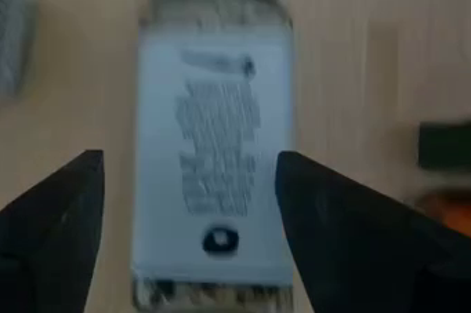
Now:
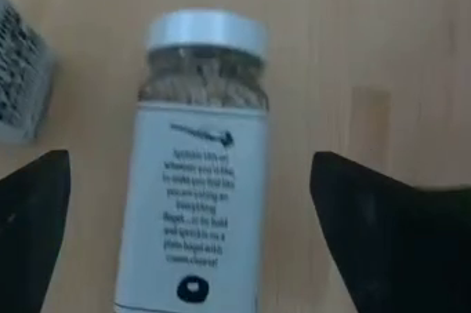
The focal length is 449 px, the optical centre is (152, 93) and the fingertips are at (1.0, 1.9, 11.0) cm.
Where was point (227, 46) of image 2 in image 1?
out of view
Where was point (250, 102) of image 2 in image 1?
[271, 21]
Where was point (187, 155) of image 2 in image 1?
[202, 89]
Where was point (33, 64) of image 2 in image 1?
[4, 0]
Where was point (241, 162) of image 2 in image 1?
[264, 92]
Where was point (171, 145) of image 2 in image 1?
[184, 80]
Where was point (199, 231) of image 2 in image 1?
[223, 174]
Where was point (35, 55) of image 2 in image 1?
out of view
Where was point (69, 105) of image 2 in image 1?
[54, 53]
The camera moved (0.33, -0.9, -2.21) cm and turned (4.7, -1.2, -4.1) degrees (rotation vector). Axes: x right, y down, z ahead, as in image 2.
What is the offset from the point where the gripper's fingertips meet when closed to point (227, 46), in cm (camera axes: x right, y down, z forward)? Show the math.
Match in image 1: out of view, so can't triangulate
Depth ≈ 13.7 cm
Right of the camera = (x − centre x) × depth ÷ focal length = (227 − 152) × 13.7 ÷ 449 = 2.3 cm
Down from the camera = (y − centre y) × depth ÷ focal length = (46 − 93) × 13.7 ÷ 449 = -1.4 cm
From the fingertips = (right, down, depth) − fingertips = (2.3, -1.4, 13.7) − (1.0, 1.9, 11.0) = (1.3, -3.3, 2.7) cm
If I closed now, would that point be between the fingertips? no
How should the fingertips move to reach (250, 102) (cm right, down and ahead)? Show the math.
Match in image 1: (271, 21)
Lens distortion: small
With the camera's turn undone = (271, 21) rotated by (-4.7, 1.2, 4.1) degrees = (284, 67)
Parallax in y = 67 − 102 = -35 px
Pixels from centre = 67 − 93 = -26 px
Depth = (focal length × move down − pixels from centre × move ahead) ÷ parallax = (449 × (-0.9) − (-26) × (-2.21)) ÷ (-35) = (-404.1 − 57.46) ÷ (-35) = -461.56 ÷ (-35) = 13.2 cm
Right of the camera = (x − centre x) × depth ÷ focal length = (250 − 152) × 13.2 ÷ 449 = 2.9 cm
Down from the camera = (y − centre y) × depth ÷ focal length = (102 − 93) × 13.2 ÷ 449 = 0.3 cm
From the fingertips = (right, down, depth) − fingertips = (2.9, 0.3, 13.2) − (1.0, 1.9, 11.0) = (1.9, -1.6, 2.2) cm
If I closed now, would that point be between the fingertips? no
